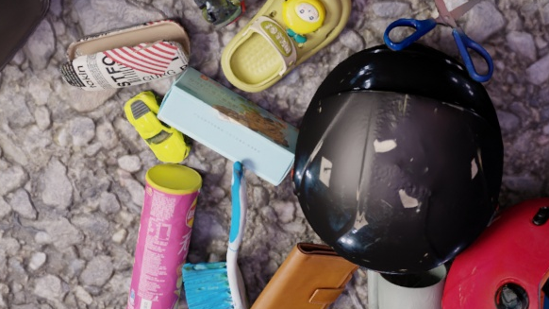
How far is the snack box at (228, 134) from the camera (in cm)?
106.2
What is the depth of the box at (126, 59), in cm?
108.0
